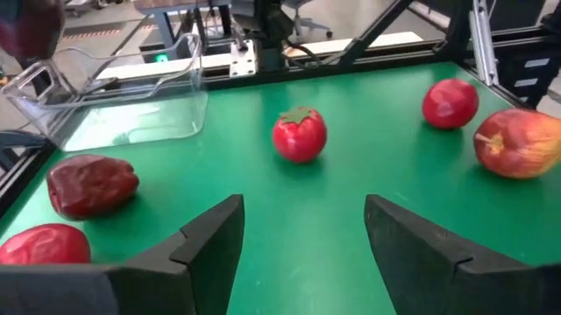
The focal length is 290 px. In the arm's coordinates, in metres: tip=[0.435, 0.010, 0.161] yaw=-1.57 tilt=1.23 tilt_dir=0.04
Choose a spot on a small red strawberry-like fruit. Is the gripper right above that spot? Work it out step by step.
Small red strawberry-like fruit: pixel (299, 134)
Spot straight below the gripper: below the image
Offset right in the image ≈ -0.002 m
Offset up in the image ≈ 0.203 m
Image right, in the arm's axes = (cos(yaw), sin(yaw)) = (cos(-1.57), sin(-1.57)) = (0.001, -1.000)
Image up, in the arm's axes = (-sin(yaw), cos(yaw)) = (1.000, 0.001)
Move = offset right * image right + offset up * image up = -0.002 * (0.001, -1.000) + 0.203 * (1.000, 0.001) = (0.203, 0.002) m
Goal = tip + move = (0.435, 0.010) + (0.203, 0.002) = (0.638, 0.012) m
Distance to move = sqrt(0.203^2 + 0.002^2) = 0.203 m
Lined up (within 0.02 m)? 0.203 >= 0.02, so no
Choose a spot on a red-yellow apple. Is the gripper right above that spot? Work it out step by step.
Red-yellow apple: pixel (519, 143)
Spot straight below the gripper: below the image
Offset right in the image ≈ 0.216 m
Offset up in the image ≈ 0.155 m
Image right, in the arm's axes = (cos(yaw), sin(yaw)) = (cos(-1.57), sin(-1.57)) = (0.001, -1.000)
Image up, in the arm's axes = (-sin(yaw), cos(yaw)) = (1.000, 0.001)
Move = offset right * image right + offset up * image up = 0.216 * (0.001, -1.000) + 0.155 * (1.000, 0.001) = (0.155, -0.216) m
Goal = tip + move = (0.435, 0.010) + (0.155, -0.216) = (0.590, -0.206) m
Distance to move = sqrt(0.155^2 + (-0.216)^2) = 0.266 m
Lined up (within 0.02 m)? 0.266 >= 0.02, so no
